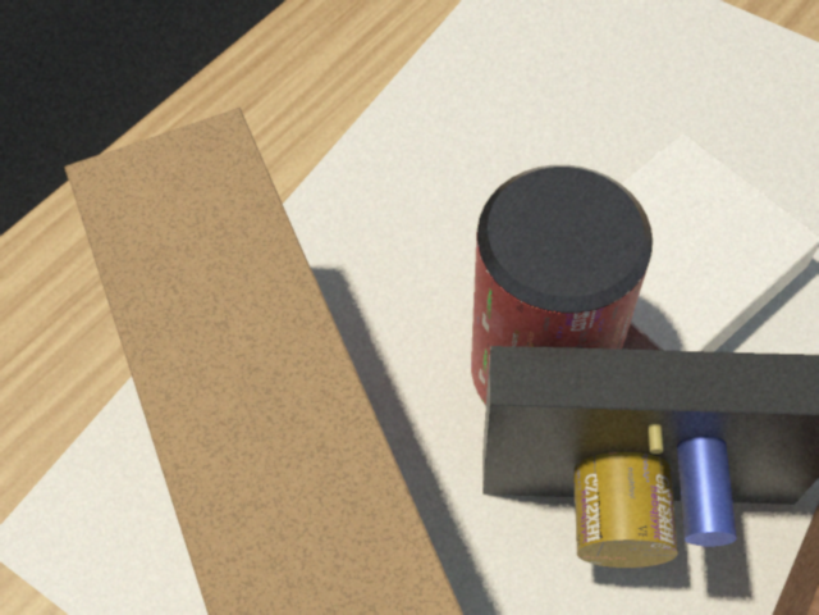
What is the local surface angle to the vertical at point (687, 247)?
90 degrees
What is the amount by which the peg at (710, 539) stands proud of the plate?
3.7cm
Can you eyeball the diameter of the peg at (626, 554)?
3.9cm
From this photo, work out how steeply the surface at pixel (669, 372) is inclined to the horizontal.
0 degrees
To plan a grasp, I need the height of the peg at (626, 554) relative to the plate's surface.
3.5cm
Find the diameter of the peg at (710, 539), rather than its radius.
1.8cm
